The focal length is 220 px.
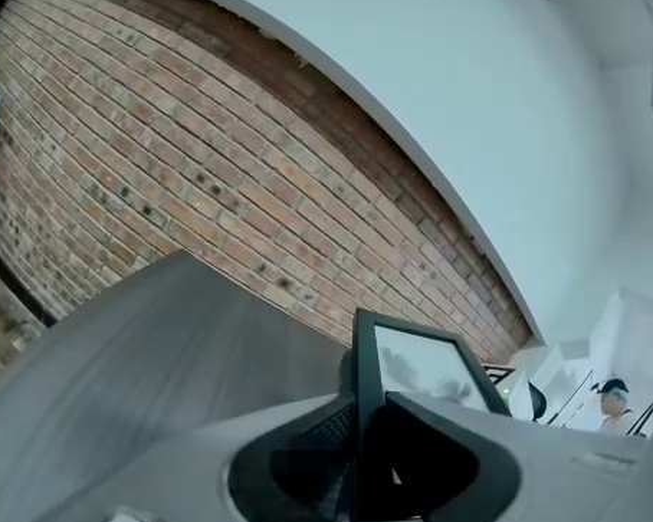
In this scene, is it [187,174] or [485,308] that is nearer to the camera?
[187,174]

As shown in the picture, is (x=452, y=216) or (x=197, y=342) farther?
(x=452, y=216)

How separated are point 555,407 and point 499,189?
2590mm

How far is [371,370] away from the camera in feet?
0.381

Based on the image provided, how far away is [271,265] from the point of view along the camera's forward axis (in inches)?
29.39

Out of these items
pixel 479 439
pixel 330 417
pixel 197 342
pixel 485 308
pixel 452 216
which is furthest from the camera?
pixel 485 308

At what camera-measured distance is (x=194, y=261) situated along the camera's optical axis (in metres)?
0.686

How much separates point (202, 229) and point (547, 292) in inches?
63.37

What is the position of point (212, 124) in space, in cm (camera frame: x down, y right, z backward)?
(-42.3, -36.5, -61.9)

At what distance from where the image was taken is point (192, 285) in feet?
1.879

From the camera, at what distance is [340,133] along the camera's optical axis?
2.192 ft

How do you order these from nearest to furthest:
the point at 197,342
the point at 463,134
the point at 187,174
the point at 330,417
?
1. the point at 330,417
2. the point at 197,342
3. the point at 463,134
4. the point at 187,174

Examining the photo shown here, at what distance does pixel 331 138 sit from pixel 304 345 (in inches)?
26.16

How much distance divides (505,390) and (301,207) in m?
0.692

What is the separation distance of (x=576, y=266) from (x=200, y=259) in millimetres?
1906

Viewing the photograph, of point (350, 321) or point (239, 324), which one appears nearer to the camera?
point (239, 324)

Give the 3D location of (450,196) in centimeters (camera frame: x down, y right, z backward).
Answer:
(-23.5, 41.4, -65.9)

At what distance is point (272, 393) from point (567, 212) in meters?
1.450

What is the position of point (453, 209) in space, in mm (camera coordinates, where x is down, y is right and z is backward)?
(-205, 459, -712)

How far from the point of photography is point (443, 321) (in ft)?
2.975

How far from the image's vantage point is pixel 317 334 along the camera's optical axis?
0.794 m

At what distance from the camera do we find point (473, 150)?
0.579 m

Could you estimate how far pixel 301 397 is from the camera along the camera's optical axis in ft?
1.495
